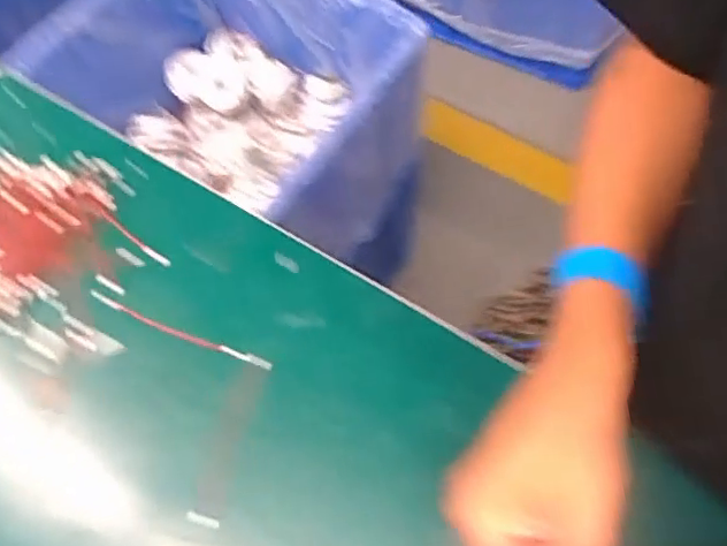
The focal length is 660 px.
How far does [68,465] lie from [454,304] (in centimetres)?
92.3

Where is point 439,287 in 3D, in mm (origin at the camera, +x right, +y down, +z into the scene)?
(150, 28, 1306)

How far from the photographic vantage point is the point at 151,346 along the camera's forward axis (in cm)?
45.2

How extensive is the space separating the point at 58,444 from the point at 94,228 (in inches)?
6.05

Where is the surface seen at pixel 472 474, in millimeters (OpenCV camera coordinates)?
(51, 95, 313)

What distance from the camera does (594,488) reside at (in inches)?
11.66

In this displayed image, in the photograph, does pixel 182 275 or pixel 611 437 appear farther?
pixel 182 275

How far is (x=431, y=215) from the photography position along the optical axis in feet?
4.301

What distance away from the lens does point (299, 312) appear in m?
0.457

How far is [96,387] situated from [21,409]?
0.051 m

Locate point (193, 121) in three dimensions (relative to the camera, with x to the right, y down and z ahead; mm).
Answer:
(-260, -232, 1019)

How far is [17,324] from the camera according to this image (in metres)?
0.456

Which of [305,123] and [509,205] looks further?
[509,205]

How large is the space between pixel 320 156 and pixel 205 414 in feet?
1.233

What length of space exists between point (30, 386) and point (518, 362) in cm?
32.5

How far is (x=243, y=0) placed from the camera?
0.937m

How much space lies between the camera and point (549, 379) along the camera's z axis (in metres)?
0.317

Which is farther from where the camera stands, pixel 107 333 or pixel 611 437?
pixel 107 333

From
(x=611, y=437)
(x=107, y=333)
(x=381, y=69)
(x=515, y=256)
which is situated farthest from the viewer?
(x=515, y=256)

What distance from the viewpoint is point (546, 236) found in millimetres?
1310

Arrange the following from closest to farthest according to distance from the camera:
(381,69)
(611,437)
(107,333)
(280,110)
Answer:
(611,437) < (107,333) < (381,69) < (280,110)

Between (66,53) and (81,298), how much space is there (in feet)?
1.632

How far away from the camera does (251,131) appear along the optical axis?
3.335ft
